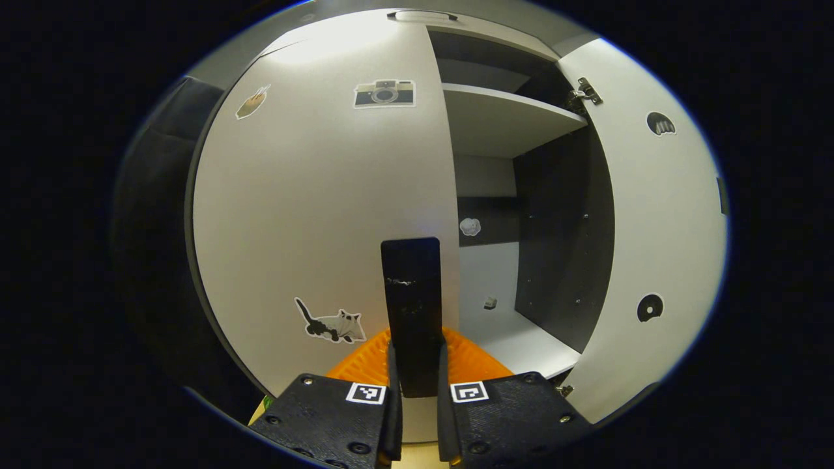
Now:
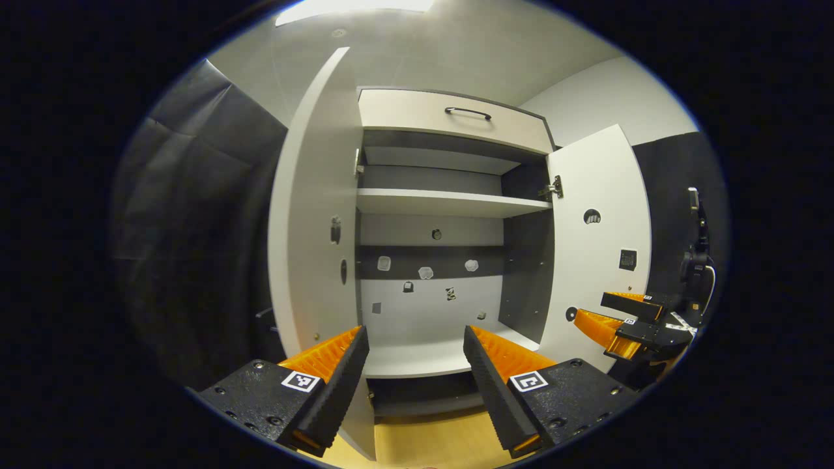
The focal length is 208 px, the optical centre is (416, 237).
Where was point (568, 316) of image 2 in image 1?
[642, 313]
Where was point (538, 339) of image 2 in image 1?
[581, 346]
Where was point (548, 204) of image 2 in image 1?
[584, 118]
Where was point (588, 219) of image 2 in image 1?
[656, 127]
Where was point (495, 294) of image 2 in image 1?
[511, 271]
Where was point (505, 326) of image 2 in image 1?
[529, 321]
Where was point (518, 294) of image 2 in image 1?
[542, 272]
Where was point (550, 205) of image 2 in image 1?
[587, 118]
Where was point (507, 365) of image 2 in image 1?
on the gripper
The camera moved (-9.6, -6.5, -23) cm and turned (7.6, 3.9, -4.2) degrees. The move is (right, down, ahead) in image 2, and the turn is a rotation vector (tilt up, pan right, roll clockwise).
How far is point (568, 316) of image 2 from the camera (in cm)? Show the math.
Same point in image 1: (642, 313)
Lens distortion: too large to triangulate
Depth ≈ 35.4 cm
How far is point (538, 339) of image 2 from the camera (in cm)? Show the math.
Same point in image 1: (581, 346)
Lens distortion: too large to triangulate
Depth ≈ 45.7 cm
